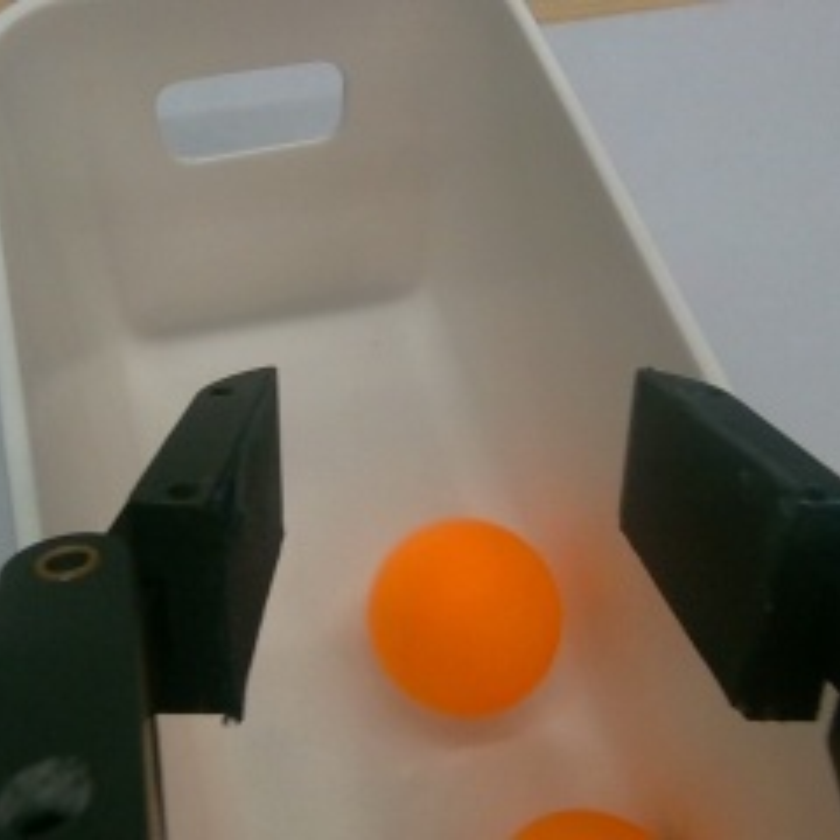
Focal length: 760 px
In image coordinates, must the white bin at [411, 257] move up or down to reach the orange ball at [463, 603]? Format: JSON
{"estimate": "down"}
The gripper's maximum opening is 9 centimetres. Is the orange ball narrow enough to go between the fingers? Format: JSON
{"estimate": true}
